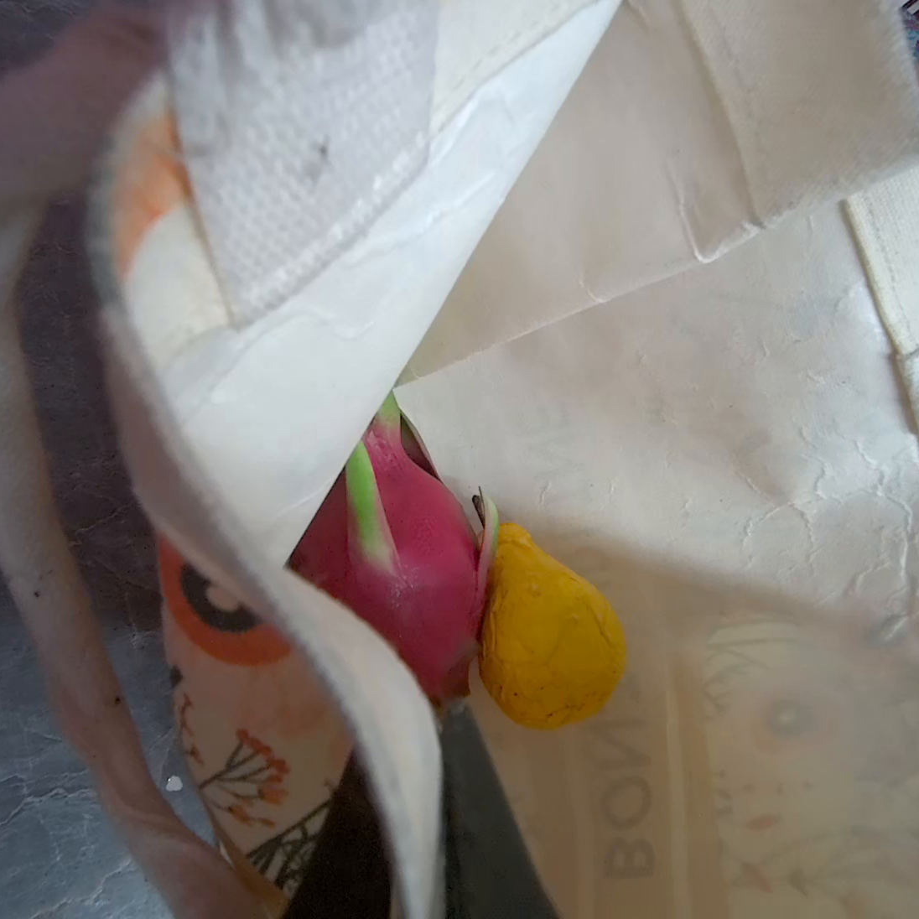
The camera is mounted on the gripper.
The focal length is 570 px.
In 'from the camera, the yellow fruit at <550, 630> is on the ___ of the pink dragon fruit at <387, 550>', which option is correct, right or left?
Right.

Which direction, right or left in the image, do you nudge the yellow fruit at <550, 630> to move it farther from the pink dragon fruit at <387, 550>?
Right.

